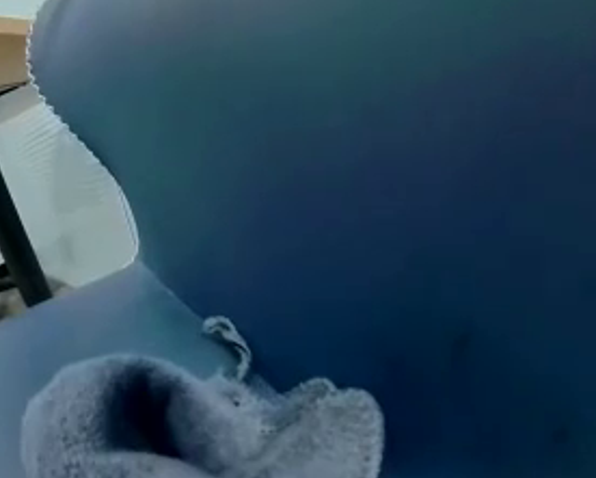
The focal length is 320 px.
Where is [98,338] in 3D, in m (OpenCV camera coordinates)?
(-0.134, 0.063, 0.187)

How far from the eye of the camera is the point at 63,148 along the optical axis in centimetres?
78.0

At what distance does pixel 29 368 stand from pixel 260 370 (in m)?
0.163

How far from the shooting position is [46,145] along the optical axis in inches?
32.14

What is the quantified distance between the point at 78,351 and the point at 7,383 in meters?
0.057

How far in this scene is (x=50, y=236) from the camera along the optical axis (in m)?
1.034

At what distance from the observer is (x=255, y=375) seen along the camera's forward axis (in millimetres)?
155

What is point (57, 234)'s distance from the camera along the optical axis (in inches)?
39.38

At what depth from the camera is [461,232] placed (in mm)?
69

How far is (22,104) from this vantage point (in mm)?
652

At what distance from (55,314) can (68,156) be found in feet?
2.519

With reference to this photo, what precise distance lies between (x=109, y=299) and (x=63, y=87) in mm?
177

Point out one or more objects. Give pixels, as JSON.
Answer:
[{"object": "bunched grey cloth", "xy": [184, 457]}]

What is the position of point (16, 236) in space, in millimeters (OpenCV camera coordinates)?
(-591, -49, 547)

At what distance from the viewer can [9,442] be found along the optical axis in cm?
10.0
